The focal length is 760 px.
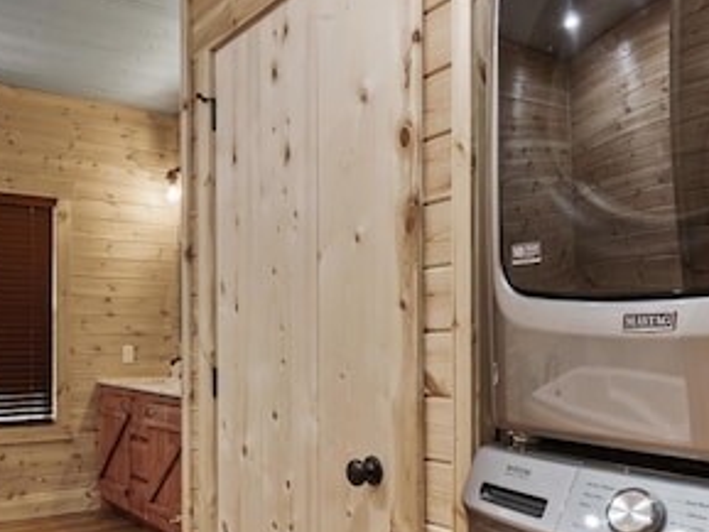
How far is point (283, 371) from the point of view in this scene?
2.03 metres

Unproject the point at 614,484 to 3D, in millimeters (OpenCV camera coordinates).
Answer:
(355, 301, 1042)

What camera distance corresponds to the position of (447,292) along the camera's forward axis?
1.53 metres

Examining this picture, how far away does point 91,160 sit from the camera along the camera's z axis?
201 inches

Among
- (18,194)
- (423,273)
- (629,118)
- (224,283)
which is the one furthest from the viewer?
(18,194)

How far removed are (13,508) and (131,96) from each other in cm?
276

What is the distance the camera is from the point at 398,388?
1.62 m

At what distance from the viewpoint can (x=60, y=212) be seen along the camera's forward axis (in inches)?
196

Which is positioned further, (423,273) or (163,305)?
(163,305)

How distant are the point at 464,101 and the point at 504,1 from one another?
8.3 inches

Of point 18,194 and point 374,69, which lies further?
point 18,194

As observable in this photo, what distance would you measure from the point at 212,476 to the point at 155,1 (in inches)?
96.2

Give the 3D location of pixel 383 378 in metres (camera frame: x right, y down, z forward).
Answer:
(0.06, 0.25, 1.66)

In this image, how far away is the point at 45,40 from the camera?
4.17 metres

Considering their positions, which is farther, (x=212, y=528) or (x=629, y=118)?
(x=212, y=528)

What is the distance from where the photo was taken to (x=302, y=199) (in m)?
1.98

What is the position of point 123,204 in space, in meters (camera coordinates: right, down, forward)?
(-1.59, -0.41, 5.21)

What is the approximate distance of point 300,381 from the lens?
1.95 m

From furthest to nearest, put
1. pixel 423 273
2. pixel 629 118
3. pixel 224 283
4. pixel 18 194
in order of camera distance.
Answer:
pixel 18 194, pixel 224 283, pixel 423 273, pixel 629 118

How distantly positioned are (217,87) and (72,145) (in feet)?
9.68

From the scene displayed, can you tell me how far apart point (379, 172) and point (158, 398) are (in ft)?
9.25

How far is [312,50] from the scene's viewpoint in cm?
197

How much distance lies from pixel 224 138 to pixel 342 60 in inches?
25.5
